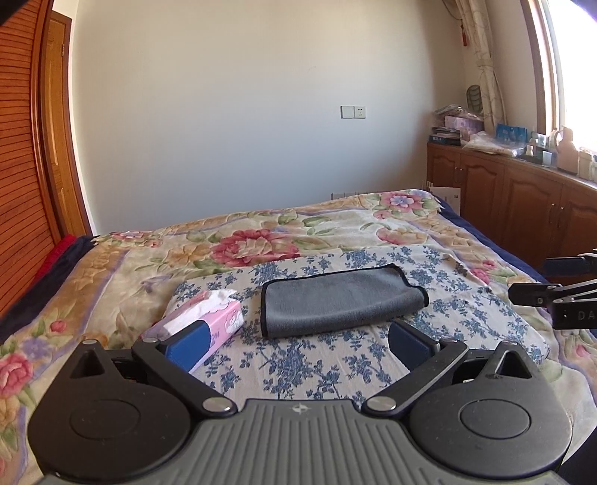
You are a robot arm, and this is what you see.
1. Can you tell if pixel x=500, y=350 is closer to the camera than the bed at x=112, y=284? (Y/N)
Y
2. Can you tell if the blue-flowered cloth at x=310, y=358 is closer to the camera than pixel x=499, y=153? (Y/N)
Y
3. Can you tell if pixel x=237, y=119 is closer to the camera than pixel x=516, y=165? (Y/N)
N
